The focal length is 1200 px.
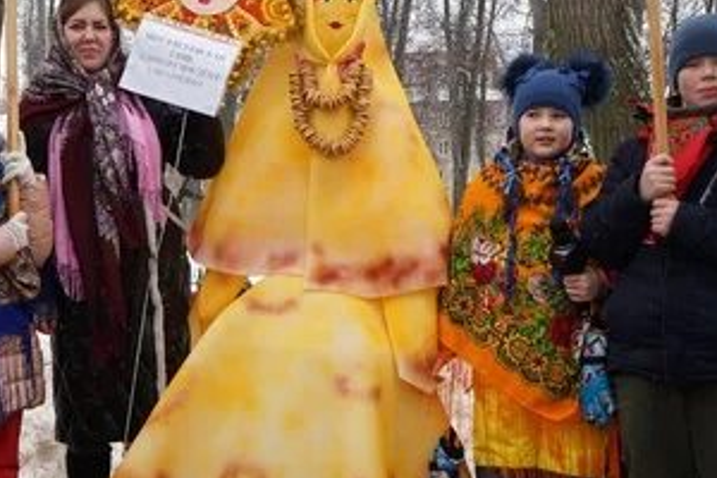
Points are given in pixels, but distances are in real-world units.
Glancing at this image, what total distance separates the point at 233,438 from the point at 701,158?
5.40 ft

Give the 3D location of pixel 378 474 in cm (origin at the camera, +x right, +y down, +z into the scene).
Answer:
(6, 71, 367)

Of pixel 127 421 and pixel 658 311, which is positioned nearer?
pixel 658 311

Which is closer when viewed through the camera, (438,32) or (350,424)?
(350,424)

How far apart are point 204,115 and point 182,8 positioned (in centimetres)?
40

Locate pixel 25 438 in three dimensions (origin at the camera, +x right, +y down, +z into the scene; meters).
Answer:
(-1.78, 1.07, 6.30)

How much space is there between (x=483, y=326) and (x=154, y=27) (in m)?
1.45

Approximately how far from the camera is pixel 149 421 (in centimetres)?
391

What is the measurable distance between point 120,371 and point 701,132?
204 centimetres

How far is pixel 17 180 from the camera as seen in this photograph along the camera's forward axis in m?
3.81

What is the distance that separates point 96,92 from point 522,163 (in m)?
1.46

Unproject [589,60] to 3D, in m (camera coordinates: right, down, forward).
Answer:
(0.75, -0.59, 4.05)

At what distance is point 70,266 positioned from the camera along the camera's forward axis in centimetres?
403

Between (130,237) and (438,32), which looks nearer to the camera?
(130,237)

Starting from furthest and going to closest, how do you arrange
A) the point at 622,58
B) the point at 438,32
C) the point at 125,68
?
the point at 438,32 > the point at 622,58 > the point at 125,68

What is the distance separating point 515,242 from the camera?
381 cm

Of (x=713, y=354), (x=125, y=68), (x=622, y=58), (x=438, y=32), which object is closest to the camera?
(x=713, y=354)

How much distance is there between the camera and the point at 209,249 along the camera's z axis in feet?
13.4

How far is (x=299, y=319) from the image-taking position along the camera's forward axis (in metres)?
3.86

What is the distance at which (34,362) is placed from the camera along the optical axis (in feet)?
12.7

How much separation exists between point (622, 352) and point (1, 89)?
19.1 feet

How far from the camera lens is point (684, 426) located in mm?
3578

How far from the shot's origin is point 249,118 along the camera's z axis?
4109 mm
